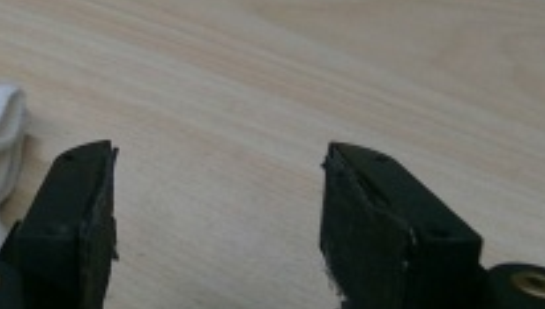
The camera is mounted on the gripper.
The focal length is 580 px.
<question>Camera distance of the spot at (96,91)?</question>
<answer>0.170 metres.</answer>
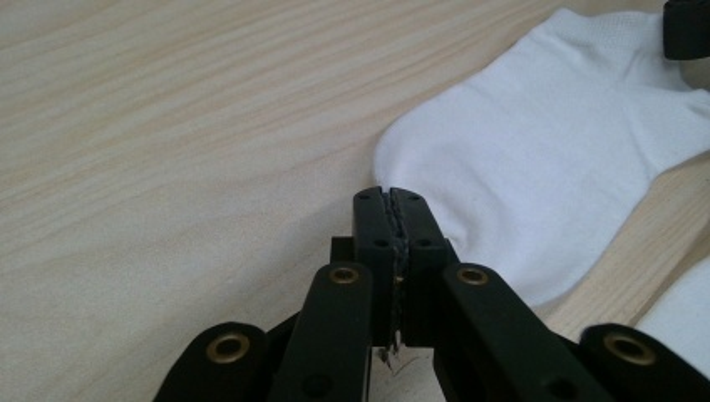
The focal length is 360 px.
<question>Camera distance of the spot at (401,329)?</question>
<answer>0.081 metres.</answer>
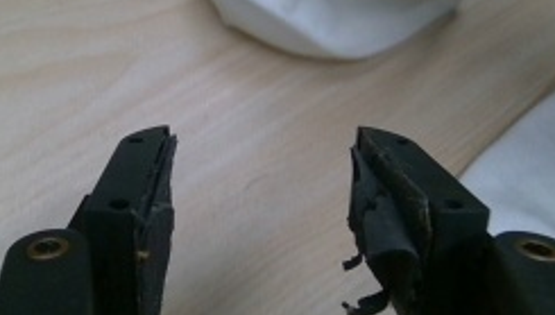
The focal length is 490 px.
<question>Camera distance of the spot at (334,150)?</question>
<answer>0.162 metres.</answer>
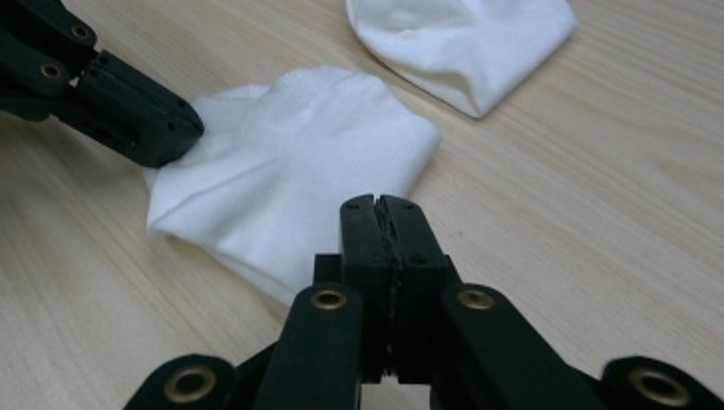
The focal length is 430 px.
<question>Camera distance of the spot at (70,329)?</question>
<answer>0.128 metres.</answer>
